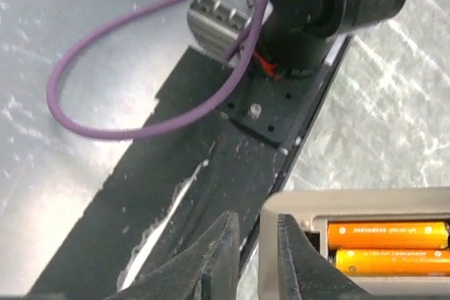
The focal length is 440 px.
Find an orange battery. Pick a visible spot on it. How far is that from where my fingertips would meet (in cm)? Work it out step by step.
Where the fingertips would meet: pixel (256, 223), depth ≈ 14.9 cm
Orange battery: pixel (349, 235), depth ≈ 16.0 cm
Forward = object depth - fingertip depth = 16.0 - 14.9 = 1.1 cm
Right of the fingertips ≈ 3.4 cm
Down from the fingertips ≈ 0.6 cm
Straight-line distance = √(forward² + right² + down²) = √(1.1² + 3.4² + 0.6²) = 3.6 cm
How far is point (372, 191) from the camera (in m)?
0.17
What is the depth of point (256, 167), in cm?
38.0
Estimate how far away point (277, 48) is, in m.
0.39
